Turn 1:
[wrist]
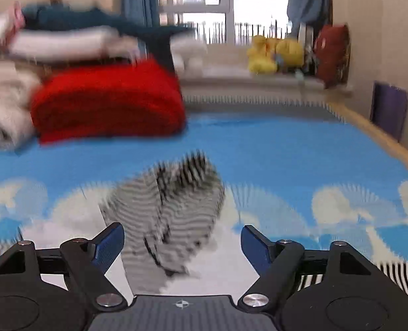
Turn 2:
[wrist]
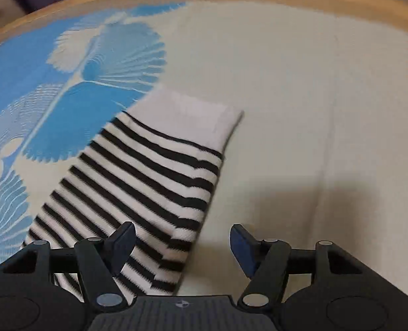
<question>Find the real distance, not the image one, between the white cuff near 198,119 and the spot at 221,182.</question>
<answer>64 mm</answer>
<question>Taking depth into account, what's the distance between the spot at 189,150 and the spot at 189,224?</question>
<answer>63 mm</answer>
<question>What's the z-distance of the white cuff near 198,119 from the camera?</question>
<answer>217 mm</answer>
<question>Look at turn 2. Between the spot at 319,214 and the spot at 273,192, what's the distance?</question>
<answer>37 mm</answer>
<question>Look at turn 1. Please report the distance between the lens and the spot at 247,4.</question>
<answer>1765 mm</answer>
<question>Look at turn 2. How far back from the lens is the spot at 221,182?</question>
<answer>186 mm</answer>
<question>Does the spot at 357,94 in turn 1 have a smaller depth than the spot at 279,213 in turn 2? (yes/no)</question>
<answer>No</answer>
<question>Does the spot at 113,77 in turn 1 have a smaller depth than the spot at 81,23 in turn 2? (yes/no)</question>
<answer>No</answer>
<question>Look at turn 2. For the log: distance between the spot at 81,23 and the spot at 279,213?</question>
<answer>481 mm</answer>
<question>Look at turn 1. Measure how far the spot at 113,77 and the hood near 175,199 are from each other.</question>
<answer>499 mm</answer>
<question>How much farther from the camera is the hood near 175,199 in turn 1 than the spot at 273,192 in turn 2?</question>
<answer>348 mm</answer>
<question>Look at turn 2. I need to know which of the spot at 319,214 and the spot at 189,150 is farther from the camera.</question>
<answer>The spot at 189,150</answer>
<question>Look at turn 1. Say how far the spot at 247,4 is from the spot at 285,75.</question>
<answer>993 mm</answer>
